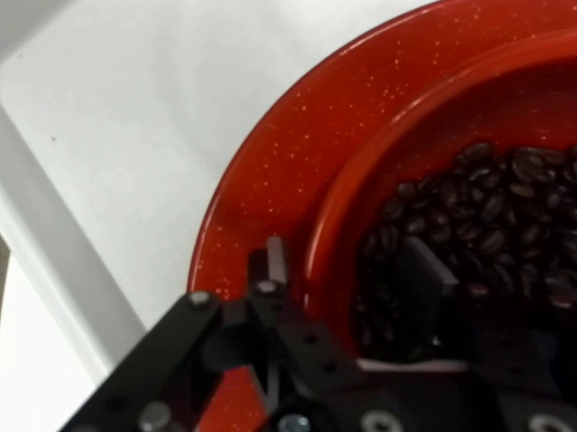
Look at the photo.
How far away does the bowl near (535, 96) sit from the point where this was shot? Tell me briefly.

15.3 centimeters, roughly.

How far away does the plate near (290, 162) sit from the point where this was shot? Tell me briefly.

17.0 centimeters, roughly.

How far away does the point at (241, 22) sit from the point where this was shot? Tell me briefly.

19.2 centimeters, roughly.

